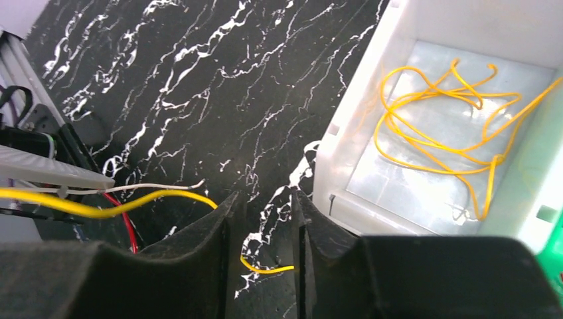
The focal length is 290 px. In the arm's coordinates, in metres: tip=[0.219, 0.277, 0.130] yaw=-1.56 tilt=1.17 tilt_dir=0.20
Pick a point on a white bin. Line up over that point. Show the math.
White bin: at (345, 133)
Spot straight below the gripper: (325, 212)
Error right in the picture ≈ 0.034 m
Error up in the picture ≈ 0.044 m
Picture right, in the arm's axes = (cos(yaw), sin(yaw)) = (cos(-1.56), sin(-1.56)) = (0.011, -1.000)
Picture up, in the arm's axes = (-sin(yaw), cos(yaw)) = (1.000, 0.011)
Move = error right * picture right + error up * picture up = 0.034 * (0.011, -1.000) + 0.044 * (1.000, 0.011) = (0.044, -0.034) m
New position = tip + move = (0.219, 0.277) + (0.044, -0.034) = (0.263, 0.243) m
Length of the move = sqrt(0.044^2 + (-0.034)^2) = 0.056 m
Already lined up (within 0.02 m)? 0.056 >= 0.02, so no
